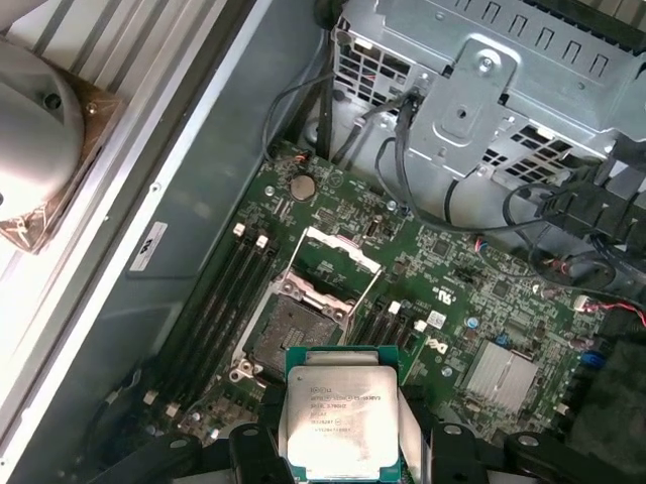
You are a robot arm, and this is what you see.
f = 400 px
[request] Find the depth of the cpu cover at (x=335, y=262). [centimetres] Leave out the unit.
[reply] 32.7
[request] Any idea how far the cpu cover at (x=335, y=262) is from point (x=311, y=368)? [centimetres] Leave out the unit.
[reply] 17.3
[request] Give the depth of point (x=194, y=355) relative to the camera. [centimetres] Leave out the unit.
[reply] 32.3
